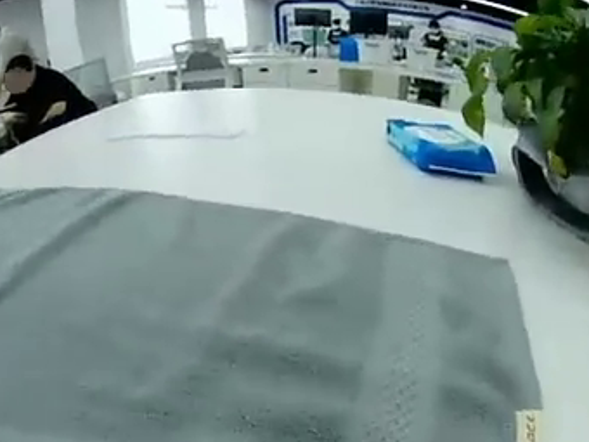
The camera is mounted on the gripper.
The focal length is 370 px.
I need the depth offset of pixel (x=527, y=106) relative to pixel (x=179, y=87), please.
-2.54 m

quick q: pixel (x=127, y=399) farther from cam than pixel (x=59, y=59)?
no

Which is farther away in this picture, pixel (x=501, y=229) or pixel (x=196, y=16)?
pixel (x=196, y=16)

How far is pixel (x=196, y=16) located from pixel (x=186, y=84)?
3.36 m

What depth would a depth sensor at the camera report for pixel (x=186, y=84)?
2.86 m

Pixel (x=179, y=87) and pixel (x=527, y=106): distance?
2.99 m

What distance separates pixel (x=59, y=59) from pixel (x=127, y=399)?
4.57 m

